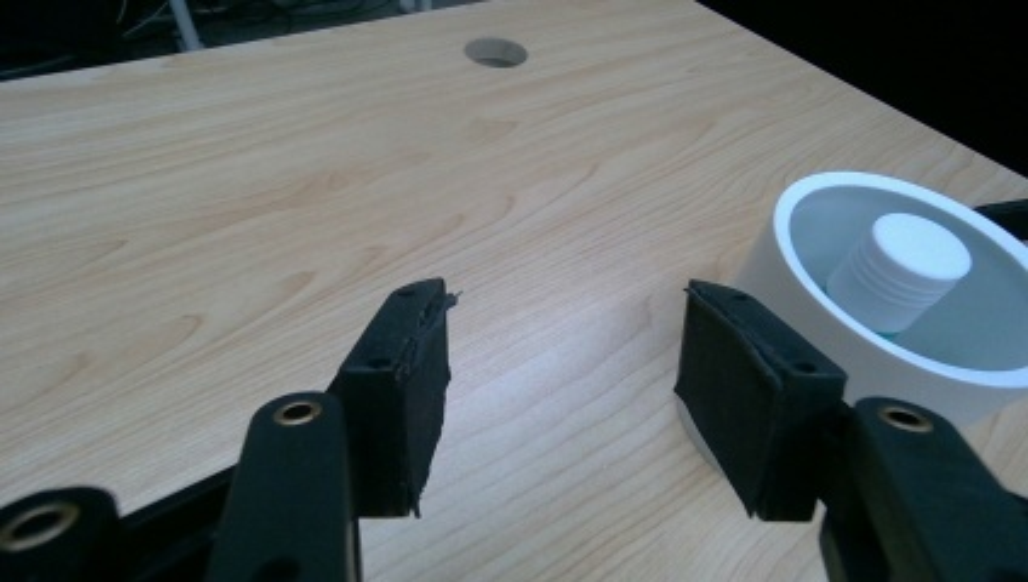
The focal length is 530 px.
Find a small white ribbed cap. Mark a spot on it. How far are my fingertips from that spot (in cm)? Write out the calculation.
Where the fingertips would meet: at (561, 321), depth ≈ 11.2 cm
Small white ribbed cap: at (905, 265), depth ≈ 13.9 cm
Ahead = object depth − fingertip depth = 13.9 − 11.2 = 2.7 cm
Right of the fingertips ≈ 9.4 cm
Down from the fingertips ≈ -1.3 cm
Straight-line distance = √(ahead² + right² + down²) = √(2.7² + 9.4² + (-1.3)²) = 9.9 cm
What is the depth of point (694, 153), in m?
0.35
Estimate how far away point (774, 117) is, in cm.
39.1
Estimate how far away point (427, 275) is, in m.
0.26
